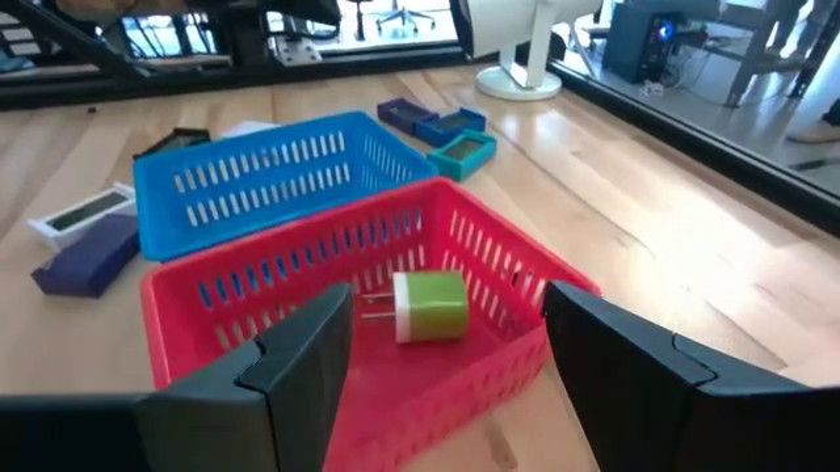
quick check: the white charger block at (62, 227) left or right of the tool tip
Left
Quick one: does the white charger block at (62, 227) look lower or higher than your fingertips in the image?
Higher
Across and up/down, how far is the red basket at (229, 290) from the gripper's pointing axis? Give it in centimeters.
Left: 9.9cm and down: 3.8cm
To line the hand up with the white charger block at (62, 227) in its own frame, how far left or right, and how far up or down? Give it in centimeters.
Left: 24.7cm and down: 3.8cm
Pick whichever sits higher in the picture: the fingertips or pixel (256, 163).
Pixel (256, 163)
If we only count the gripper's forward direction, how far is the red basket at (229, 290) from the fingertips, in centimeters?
8.1cm
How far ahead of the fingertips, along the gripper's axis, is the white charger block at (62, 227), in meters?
0.169m
